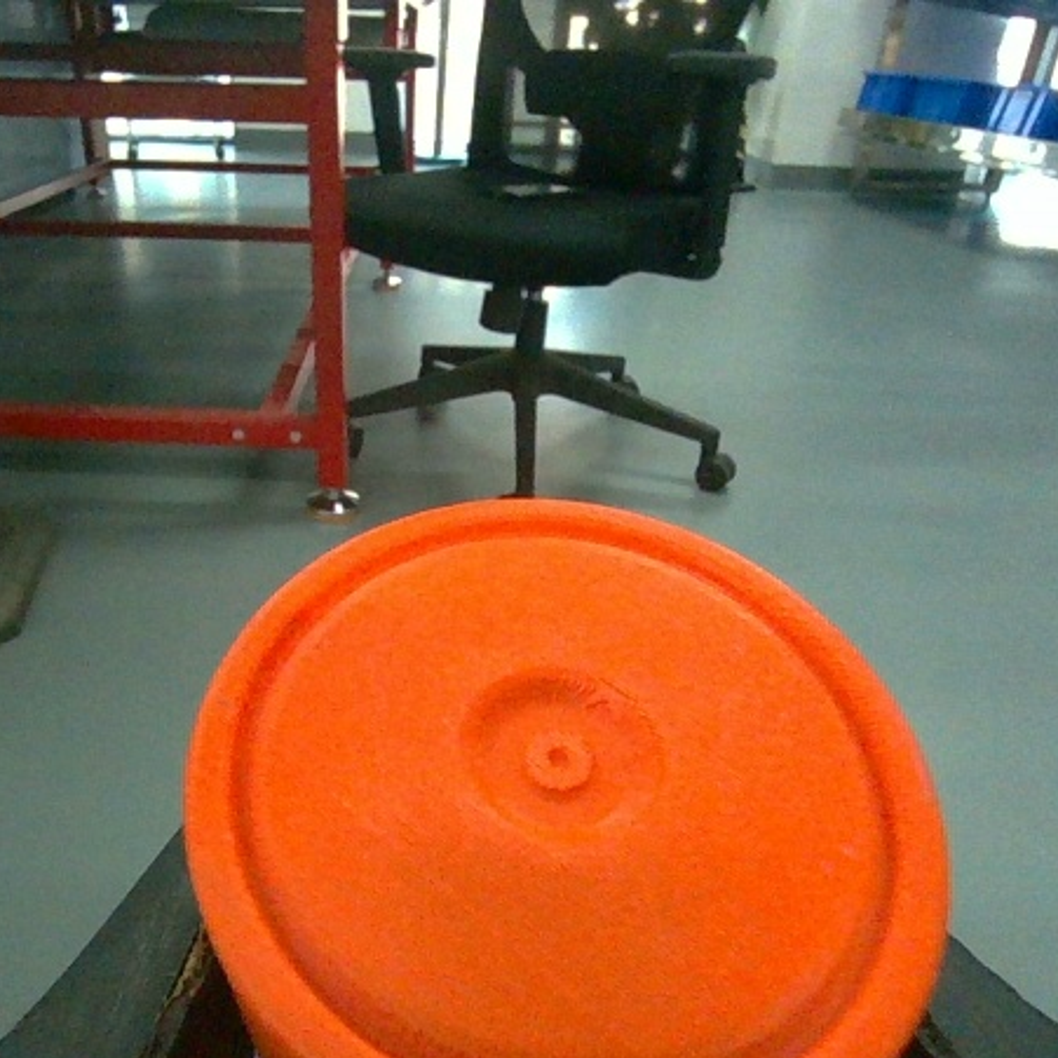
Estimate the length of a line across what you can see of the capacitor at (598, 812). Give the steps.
Real size ≈ 5.0 cm
Edges: (186, 812), (939, 812)
Size in the image = 939 - 186 = 753 px
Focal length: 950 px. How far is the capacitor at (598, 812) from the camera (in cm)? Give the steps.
Depth = focal length × real size / size in the image = 950 × 5.0 / 753 = 6.3 cm
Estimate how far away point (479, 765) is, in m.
0.064
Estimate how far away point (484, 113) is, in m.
1.609
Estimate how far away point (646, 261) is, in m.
1.248
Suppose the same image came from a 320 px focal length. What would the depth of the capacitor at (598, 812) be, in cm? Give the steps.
Depth = focal length × real size / size in the image = 320 × 5.0 / 753 = 2.1 cm
